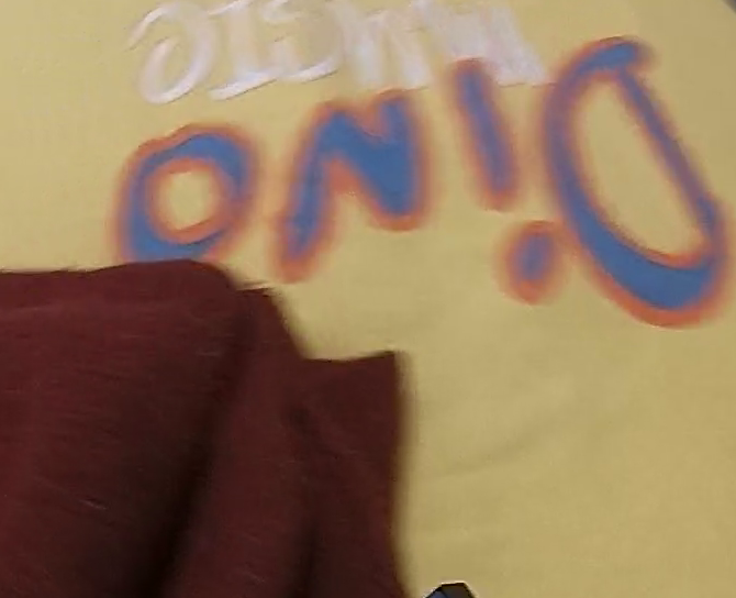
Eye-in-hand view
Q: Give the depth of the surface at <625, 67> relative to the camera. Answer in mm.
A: about 459 millimetres
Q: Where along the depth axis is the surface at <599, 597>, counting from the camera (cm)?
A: about 26.0 centimetres
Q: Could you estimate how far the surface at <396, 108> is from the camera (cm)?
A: about 40.1 centimetres
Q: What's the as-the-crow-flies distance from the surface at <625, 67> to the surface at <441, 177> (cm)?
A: about 20.7 centimetres
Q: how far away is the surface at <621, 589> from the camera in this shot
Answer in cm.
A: about 26.2 centimetres
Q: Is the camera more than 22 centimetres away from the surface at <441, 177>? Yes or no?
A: yes
